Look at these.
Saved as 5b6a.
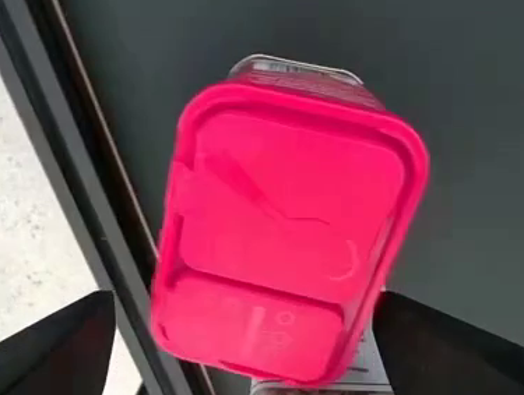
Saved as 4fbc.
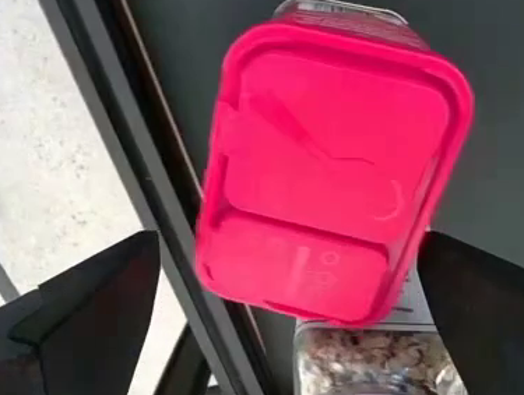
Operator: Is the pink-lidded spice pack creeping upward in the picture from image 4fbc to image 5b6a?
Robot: no
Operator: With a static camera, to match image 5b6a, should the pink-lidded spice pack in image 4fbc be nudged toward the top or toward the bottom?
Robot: toward the bottom
